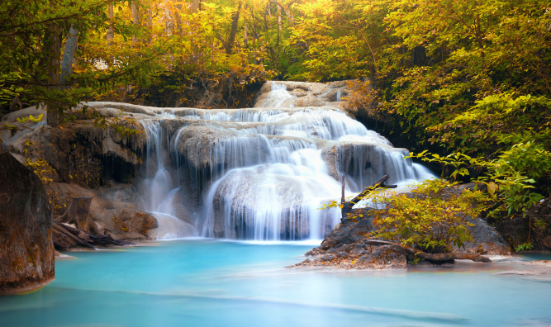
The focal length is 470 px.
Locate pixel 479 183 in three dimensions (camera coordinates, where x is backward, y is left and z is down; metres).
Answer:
(-9.12, -4.13, 0.40)

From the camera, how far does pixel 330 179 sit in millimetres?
13741

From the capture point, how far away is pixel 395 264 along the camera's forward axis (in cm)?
661

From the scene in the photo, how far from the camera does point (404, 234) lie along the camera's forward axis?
6883 mm

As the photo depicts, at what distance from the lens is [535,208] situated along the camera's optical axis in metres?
8.77

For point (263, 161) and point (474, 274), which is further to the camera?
point (263, 161)

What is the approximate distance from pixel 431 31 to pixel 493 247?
710cm

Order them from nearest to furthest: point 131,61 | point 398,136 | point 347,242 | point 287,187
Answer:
point 131,61
point 347,242
point 287,187
point 398,136

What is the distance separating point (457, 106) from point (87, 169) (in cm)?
1067

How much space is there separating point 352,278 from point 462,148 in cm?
785

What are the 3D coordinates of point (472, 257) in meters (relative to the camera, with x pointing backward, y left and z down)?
(-6.81, -3.01, 1.42)

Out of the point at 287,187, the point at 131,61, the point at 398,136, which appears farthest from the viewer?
the point at 398,136

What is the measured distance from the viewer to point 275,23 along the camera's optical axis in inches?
1250

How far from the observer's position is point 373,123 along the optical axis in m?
19.0

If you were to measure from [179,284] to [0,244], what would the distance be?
1.96 metres

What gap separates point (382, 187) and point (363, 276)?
1650 millimetres

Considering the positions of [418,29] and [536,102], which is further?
[418,29]

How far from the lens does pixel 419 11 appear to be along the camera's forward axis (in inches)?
489

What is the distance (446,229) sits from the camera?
23.2 ft

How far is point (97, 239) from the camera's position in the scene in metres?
10.4

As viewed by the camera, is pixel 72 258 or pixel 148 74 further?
pixel 72 258

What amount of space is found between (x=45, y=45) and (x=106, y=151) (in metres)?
9.92

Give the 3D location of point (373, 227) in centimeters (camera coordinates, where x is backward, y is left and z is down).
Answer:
(-747, -161, 104)
